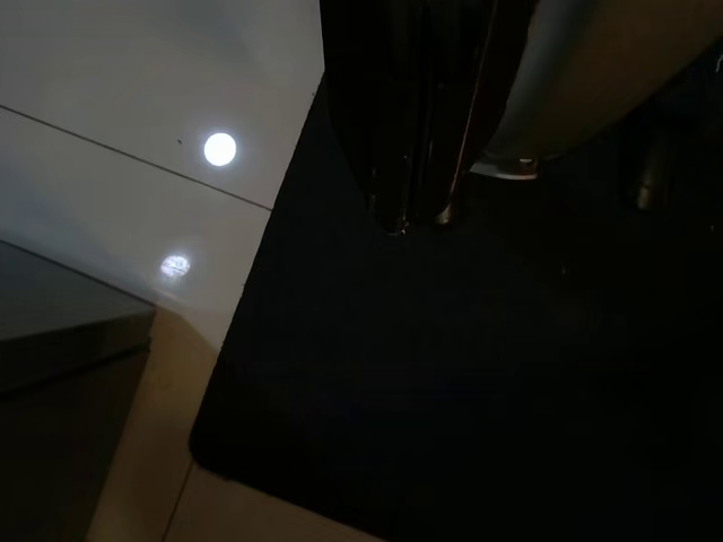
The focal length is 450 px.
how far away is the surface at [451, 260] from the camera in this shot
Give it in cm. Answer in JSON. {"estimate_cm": 63.5}
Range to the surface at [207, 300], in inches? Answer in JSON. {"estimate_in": 26.3}
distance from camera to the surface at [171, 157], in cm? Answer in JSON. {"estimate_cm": 67.2}
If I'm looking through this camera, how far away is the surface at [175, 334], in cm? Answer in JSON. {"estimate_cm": 67.2}
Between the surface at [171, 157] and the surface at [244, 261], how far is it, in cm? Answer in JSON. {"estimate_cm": 19.3}
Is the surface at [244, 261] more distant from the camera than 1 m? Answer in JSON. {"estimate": false}
